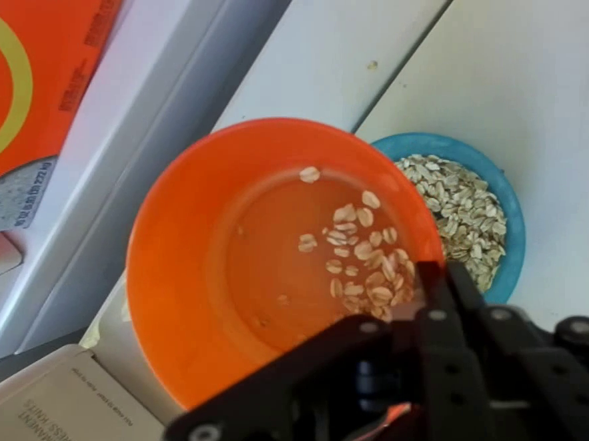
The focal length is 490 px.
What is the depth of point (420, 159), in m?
0.297
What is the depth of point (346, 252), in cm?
19.9
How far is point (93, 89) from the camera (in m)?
0.375
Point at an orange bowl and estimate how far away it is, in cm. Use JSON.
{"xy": [179, 266], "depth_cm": 19.9}
